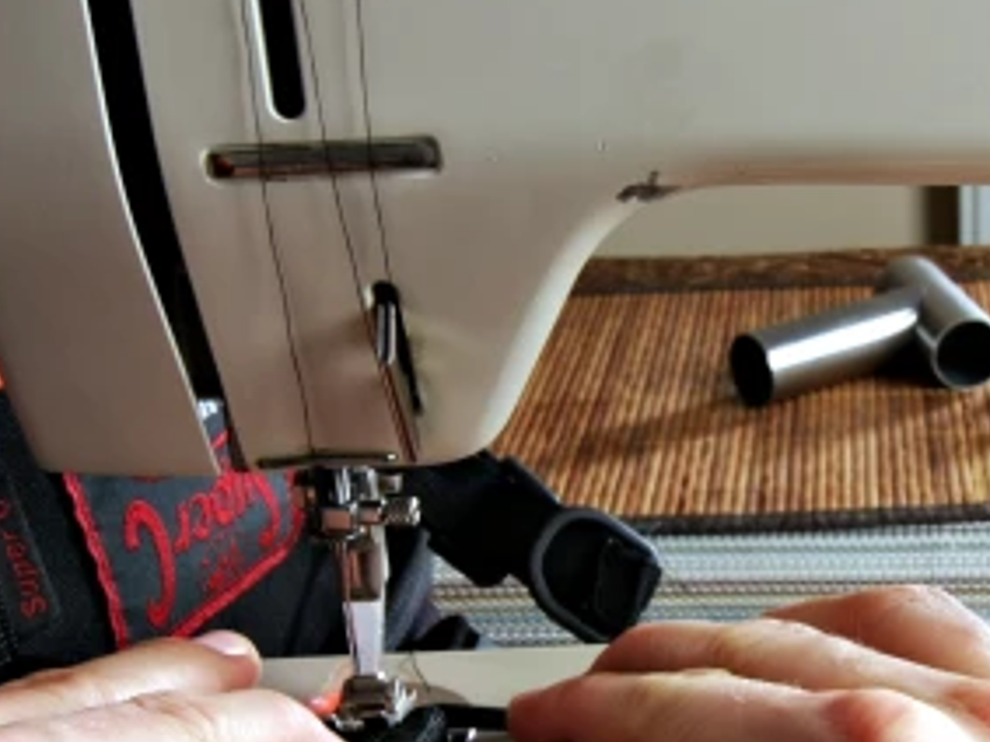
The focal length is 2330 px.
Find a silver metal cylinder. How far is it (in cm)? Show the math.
Position in the image: (823, 348)
Edge pixels: (732, 379), (921, 302)
Size in the image = √((921 - 732)² + (379 - 302)²) = 204 px
Real size ≈ 6.2 cm
Distance = focal length × real size / size in the image = 2330 × 6.2 / 204 = 70.8 cm
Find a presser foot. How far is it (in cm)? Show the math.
Position in the image: (365, 586)
Edge pixels: (351, 467), (376, 729)
Size in the image = √((376 - 351)² + (729 - 467)²) = 263 px
Real size ≈ 4.5 cm
Distance = focal length × real size / size in the image = 2330 × 4.5 / 263 = 39.9 cm
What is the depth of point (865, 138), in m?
0.352
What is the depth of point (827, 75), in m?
0.347
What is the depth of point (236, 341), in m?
0.373
